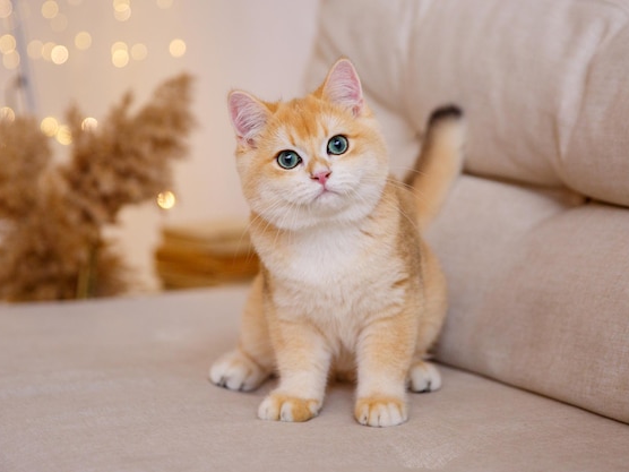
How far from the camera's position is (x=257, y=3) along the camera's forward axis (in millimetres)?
3742

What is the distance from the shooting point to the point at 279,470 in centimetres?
106

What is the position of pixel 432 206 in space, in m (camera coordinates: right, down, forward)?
(0.28, -0.07, 1.86)

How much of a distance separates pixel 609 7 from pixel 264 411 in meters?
1.07

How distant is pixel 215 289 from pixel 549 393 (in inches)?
67.2

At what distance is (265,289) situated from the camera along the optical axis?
152cm

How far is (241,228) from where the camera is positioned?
319 centimetres

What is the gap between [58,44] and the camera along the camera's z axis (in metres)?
3.73

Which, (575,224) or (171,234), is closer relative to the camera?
(575,224)

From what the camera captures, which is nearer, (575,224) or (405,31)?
(575,224)

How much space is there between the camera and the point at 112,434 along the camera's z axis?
125cm

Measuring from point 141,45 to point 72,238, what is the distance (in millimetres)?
1576

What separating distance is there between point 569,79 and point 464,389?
67 cm

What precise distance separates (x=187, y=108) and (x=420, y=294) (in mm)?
1400

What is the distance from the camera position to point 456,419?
1292 mm

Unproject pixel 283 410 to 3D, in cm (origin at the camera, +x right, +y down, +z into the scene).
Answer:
(-5, 29, 132)

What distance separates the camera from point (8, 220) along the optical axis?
254 cm

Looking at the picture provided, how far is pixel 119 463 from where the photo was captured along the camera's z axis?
1.12 m

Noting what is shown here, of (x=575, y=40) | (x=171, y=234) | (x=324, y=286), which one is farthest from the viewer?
(x=171, y=234)

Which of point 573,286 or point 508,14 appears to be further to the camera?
point 508,14

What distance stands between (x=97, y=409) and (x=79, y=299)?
136 cm

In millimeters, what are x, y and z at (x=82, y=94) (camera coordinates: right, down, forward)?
(-1101, -670, 3770)

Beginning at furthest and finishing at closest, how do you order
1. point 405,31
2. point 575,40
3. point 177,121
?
point 177,121, point 405,31, point 575,40
